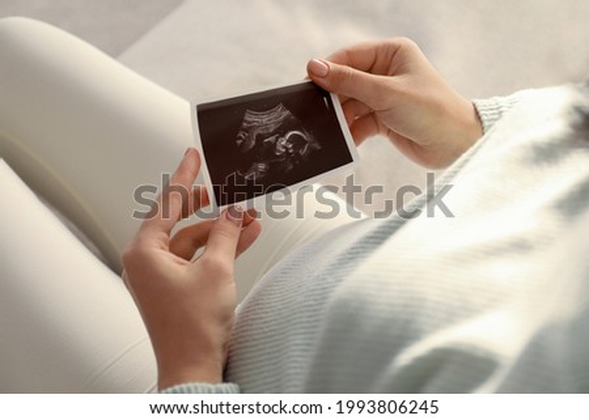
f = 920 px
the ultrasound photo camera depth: 24.3 inches.
